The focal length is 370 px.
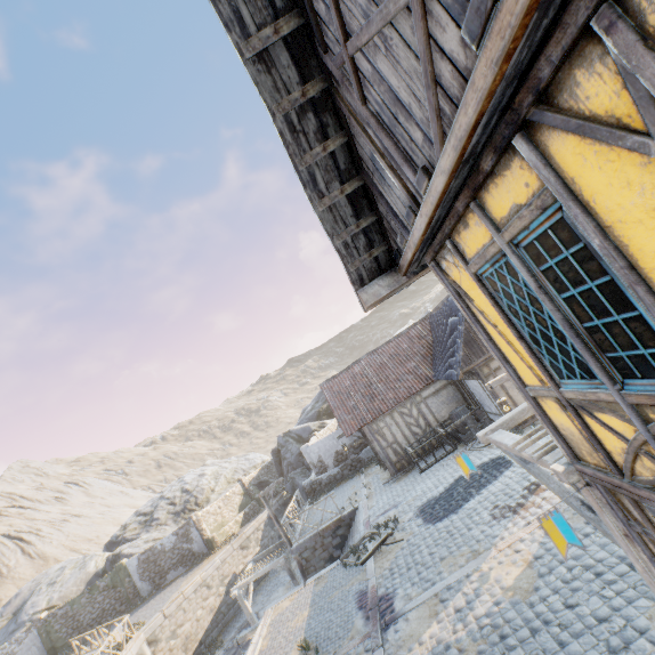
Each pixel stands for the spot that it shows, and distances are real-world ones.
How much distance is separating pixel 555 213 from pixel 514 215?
1.22 feet

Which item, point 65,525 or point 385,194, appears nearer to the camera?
point 385,194

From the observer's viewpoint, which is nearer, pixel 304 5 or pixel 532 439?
pixel 304 5

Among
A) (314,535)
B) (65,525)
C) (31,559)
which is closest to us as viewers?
(314,535)

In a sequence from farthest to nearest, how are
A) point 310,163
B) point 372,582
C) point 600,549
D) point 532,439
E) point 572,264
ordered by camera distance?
point 372,582, point 600,549, point 532,439, point 310,163, point 572,264

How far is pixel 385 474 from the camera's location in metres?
19.6

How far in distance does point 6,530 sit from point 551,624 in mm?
74844

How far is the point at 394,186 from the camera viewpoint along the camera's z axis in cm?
349

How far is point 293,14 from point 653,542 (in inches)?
228

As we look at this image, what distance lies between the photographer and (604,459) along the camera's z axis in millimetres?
3306

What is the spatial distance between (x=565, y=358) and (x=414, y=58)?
2.49 m

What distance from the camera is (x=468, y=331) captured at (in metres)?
14.9

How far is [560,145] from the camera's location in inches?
75.6

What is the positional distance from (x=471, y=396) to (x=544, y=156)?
16857 mm

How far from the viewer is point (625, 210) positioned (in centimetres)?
179

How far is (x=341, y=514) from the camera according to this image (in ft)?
57.4

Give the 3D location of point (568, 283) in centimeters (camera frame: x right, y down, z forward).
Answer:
(163, -29, 246)

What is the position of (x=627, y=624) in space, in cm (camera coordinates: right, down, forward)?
(439, 436, 522)

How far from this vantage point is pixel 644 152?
154 cm

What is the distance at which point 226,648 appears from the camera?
19.6 m

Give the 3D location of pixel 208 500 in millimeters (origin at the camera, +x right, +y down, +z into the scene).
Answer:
(-11781, 17163, 35892)

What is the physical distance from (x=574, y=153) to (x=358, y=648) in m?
10.3

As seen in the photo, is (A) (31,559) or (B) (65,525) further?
(B) (65,525)
